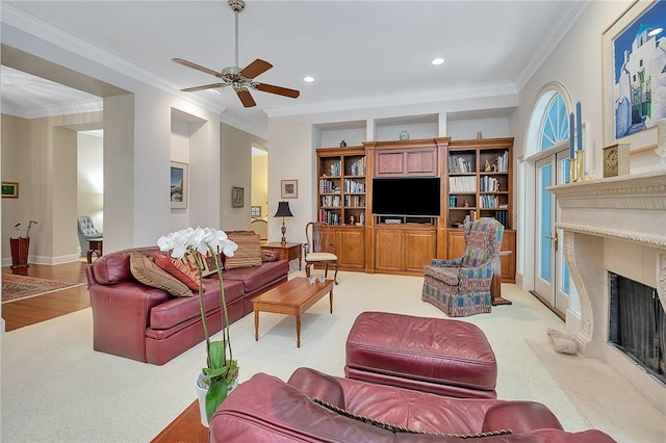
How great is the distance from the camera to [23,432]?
5.47 ft

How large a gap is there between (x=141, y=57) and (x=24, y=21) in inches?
42.6

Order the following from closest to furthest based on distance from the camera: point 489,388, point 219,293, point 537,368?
point 489,388 → point 537,368 → point 219,293

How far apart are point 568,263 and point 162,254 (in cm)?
366

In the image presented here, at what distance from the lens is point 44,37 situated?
334cm

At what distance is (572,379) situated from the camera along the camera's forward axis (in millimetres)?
2193

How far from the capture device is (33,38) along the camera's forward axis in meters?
3.26

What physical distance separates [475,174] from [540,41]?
82.5 inches

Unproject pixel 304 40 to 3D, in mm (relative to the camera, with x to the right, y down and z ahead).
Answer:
(-326, -2067, 3549)

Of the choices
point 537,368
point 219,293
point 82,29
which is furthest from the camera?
point 82,29

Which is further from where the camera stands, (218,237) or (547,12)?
(547,12)

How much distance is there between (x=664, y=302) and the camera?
163cm

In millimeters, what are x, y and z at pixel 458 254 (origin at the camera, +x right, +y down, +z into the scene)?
(2081, 544, 5176)

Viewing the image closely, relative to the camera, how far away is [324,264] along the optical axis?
592cm

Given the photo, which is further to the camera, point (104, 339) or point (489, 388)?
point (104, 339)

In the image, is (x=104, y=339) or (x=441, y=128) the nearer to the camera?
(x=104, y=339)

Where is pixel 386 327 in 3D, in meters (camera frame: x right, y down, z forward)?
(0.34, 0.67, 1.98)

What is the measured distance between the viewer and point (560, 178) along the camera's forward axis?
11.8 feet

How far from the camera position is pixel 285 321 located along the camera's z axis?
3281 millimetres

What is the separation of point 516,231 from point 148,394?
4.95 m

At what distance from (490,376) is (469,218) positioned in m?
4.07

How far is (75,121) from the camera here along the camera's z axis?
6.01 meters

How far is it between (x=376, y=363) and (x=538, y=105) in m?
4.05
